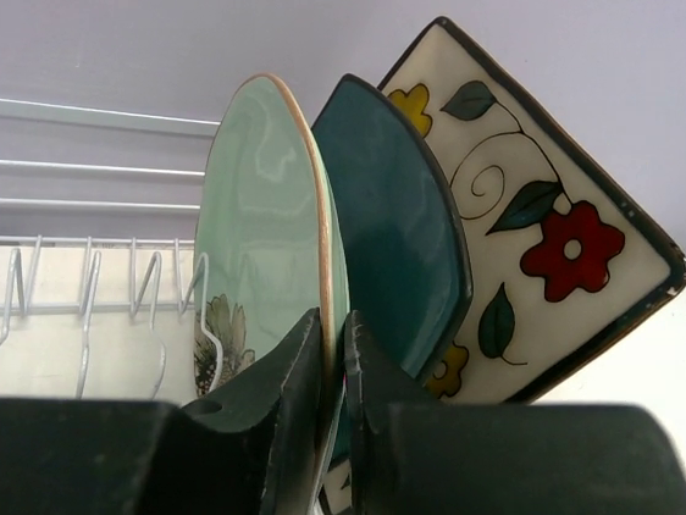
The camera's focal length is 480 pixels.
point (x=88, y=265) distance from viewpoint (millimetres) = 334
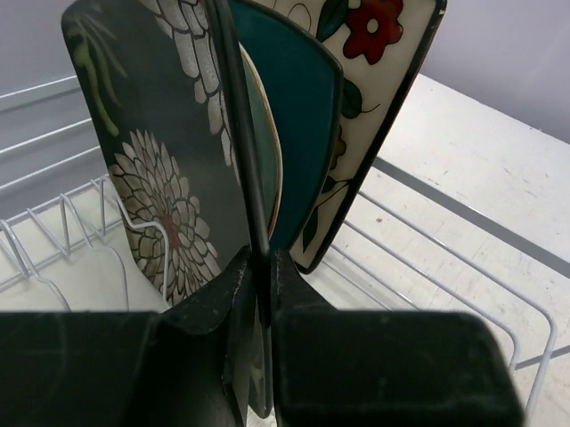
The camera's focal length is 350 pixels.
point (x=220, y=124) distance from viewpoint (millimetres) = 139
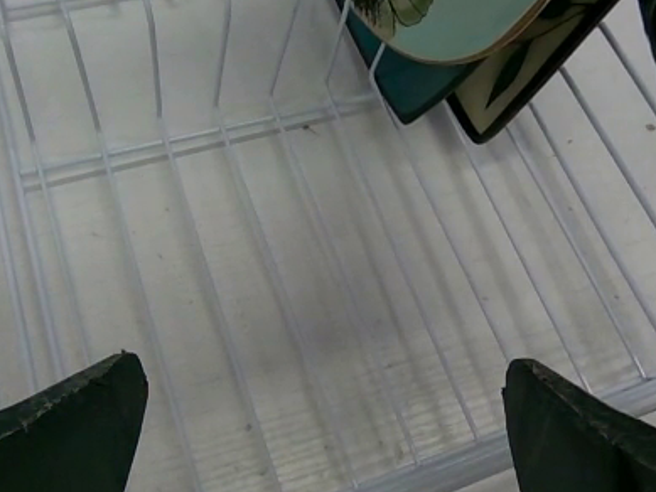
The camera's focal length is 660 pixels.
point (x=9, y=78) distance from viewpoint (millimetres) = 362
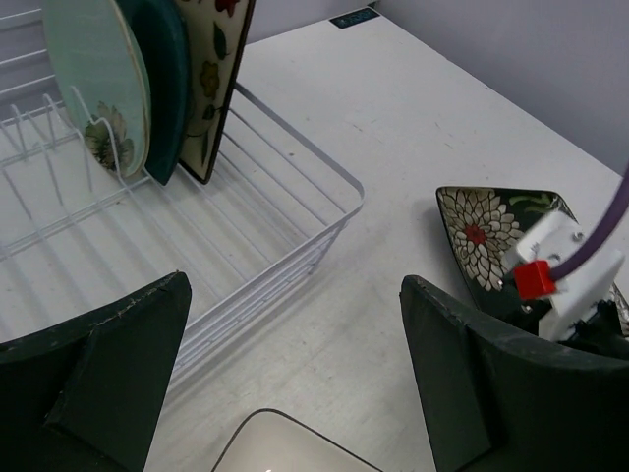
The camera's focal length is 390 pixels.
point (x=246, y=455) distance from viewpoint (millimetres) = 276
